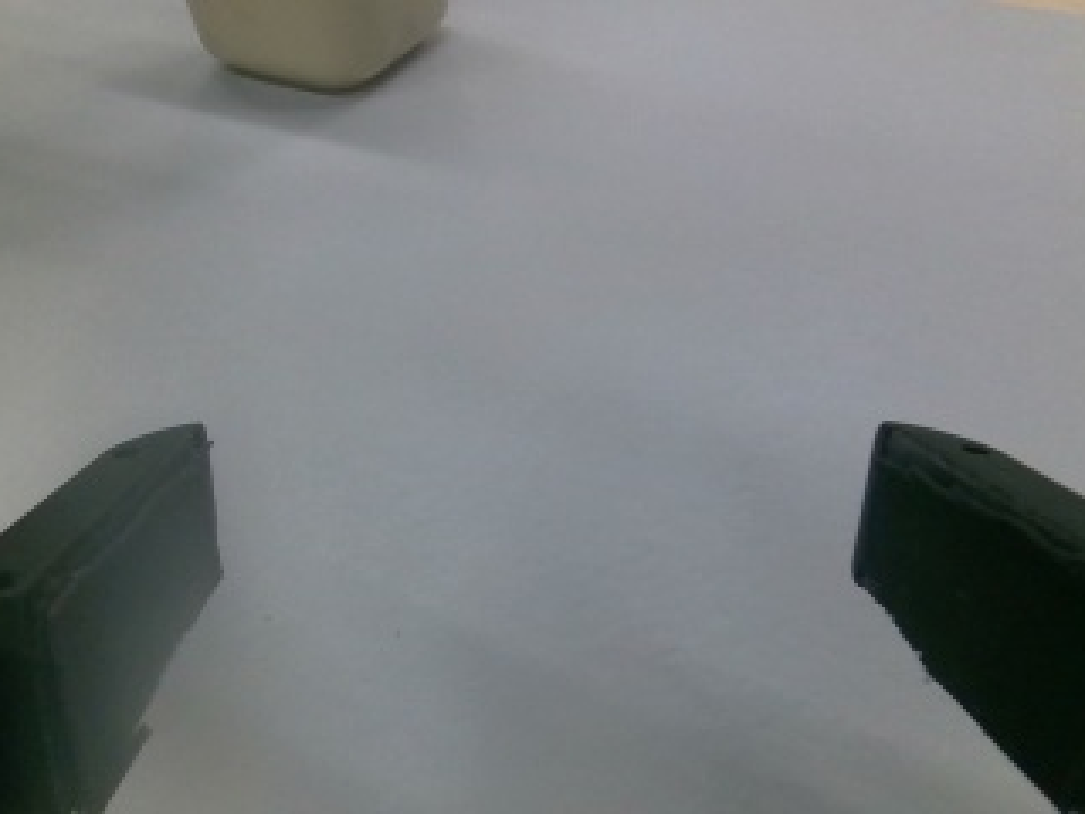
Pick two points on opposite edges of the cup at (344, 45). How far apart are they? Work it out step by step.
Actual size ~ 8.2 cm
Edge pixels: (205, 45), (422, 45)
Apparent size = 422 - 205 = 217 px
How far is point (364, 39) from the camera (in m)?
0.255
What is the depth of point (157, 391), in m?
0.177
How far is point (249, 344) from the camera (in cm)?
18.7
